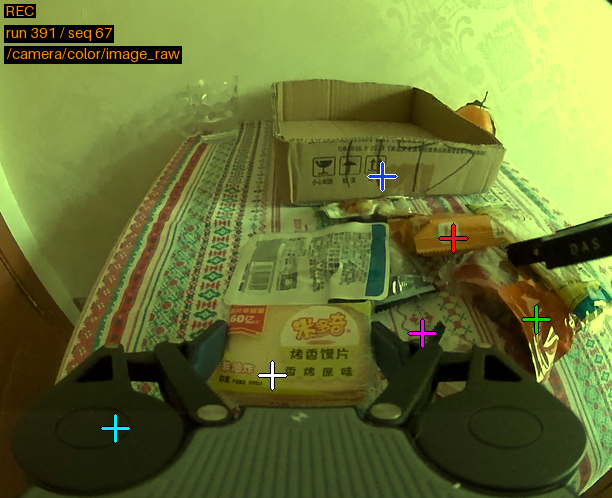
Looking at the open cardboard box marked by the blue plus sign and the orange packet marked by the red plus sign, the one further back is the open cardboard box.
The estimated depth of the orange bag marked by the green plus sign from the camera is 6 inches.
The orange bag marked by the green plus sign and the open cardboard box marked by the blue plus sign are 7 inches apart.
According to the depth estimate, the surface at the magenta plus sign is 7 inches from the camera.
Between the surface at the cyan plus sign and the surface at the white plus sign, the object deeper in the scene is the surface at the white plus sign.
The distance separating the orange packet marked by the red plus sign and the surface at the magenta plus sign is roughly 3 inches.
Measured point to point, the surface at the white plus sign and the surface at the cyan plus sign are 3 inches apart.
